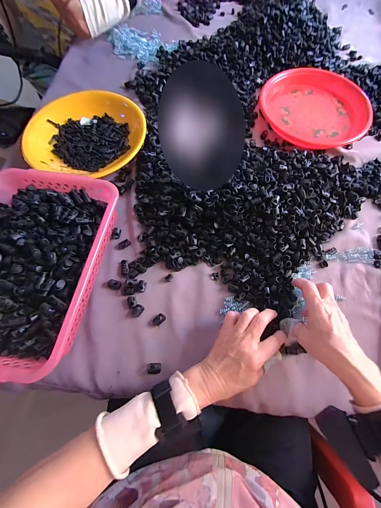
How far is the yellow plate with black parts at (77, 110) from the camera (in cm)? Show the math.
Opposite edges: (22, 134), (146, 134)
Real size ≈ 25.8 cm
Size in pixels = 146 − 22 = 124 px
Focal length ≈ 230 px
Distance from the camera = focal length × real size ÷ size in pixels = 230 × 25.8 ÷ 124 = 47.9 cm
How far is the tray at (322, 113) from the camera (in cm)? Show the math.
Opposite edges: (259, 108), (372, 108)
Real size ≈ 25.9 cm
Size in pixels = 372 − 259 = 113 px
Distance from the camera = focal length × real size ÷ size in pixels = 230 × 25.9 ÷ 113 = 52.7 cm
